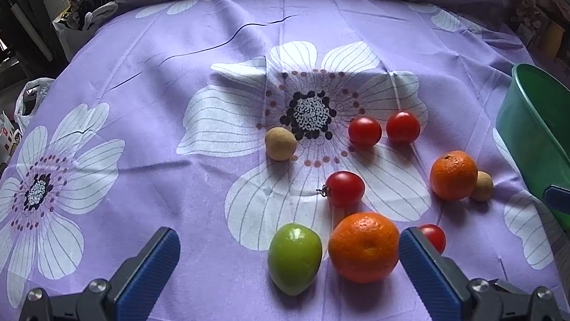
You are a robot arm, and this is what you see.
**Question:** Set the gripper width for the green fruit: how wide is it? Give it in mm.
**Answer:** 32 millimetres

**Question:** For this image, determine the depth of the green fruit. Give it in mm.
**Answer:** 145 millimetres

